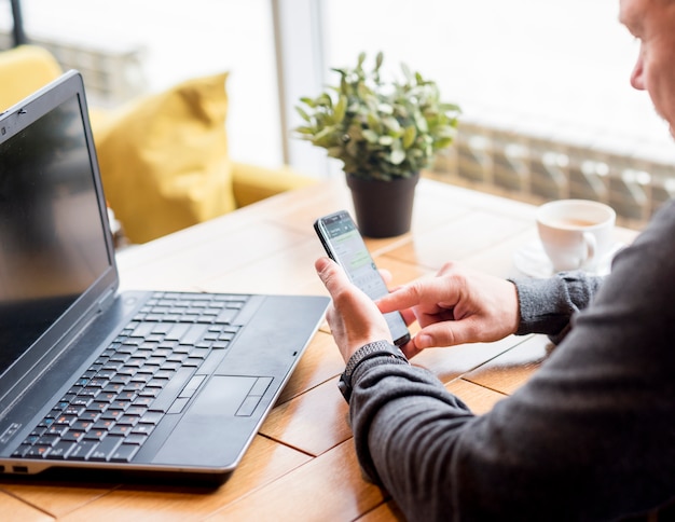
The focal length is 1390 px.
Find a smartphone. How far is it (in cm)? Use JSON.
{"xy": [357, 263], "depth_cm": 152.7}
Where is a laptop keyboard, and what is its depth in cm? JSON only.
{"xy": [137, 379], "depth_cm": 141.5}
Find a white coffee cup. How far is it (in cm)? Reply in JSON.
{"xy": [576, 232], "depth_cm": 164.3}
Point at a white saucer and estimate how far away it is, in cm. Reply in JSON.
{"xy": [543, 265], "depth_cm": 170.0}
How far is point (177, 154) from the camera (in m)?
2.35
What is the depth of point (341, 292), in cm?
138.4
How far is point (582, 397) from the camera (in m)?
1.12
